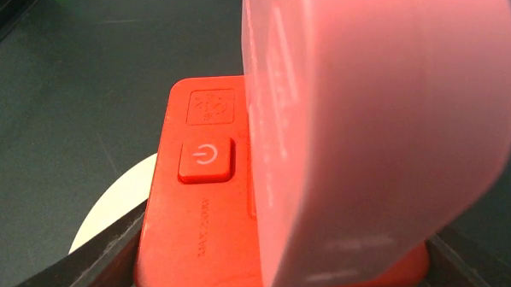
how far is the hand from the socket at x=200, y=233 at the finger tips
In cm, please. Reply in plain English.
About 3.4 centimeters from the socket at x=200, y=233.
